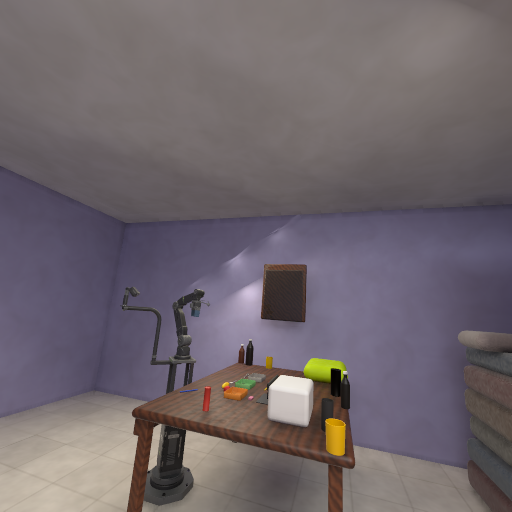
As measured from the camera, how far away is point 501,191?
2581 mm

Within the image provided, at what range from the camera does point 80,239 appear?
3.66 m

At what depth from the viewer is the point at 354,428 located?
2.77 meters

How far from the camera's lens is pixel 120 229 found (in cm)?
433.4

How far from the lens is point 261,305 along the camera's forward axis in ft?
11.14

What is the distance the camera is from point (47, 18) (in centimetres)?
128.3

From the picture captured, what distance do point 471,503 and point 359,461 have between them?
2.708ft

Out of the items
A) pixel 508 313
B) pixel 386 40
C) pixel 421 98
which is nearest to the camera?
pixel 386 40

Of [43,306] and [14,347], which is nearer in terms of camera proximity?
[14,347]

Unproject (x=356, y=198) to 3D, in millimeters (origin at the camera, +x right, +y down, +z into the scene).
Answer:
(1171, -670, 2949)

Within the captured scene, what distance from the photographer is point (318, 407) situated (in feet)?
5.26

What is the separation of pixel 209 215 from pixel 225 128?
1.94 meters

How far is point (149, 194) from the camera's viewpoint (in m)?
3.24

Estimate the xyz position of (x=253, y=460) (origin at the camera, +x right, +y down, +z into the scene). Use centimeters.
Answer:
(-2.3, 187.8, 232.4)

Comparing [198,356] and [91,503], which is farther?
[198,356]

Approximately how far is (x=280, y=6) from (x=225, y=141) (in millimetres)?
1041

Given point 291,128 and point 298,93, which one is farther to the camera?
point 291,128

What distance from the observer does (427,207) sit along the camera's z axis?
3047 millimetres

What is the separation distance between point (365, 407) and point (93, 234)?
4.32 m

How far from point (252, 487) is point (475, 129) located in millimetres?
3135

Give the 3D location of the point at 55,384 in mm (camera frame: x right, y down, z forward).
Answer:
(-2639, 1692, 3331)

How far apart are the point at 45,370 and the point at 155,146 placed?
3164 mm

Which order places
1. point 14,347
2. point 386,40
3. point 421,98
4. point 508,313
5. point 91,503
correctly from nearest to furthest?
point 386,40, point 421,98, point 91,503, point 508,313, point 14,347
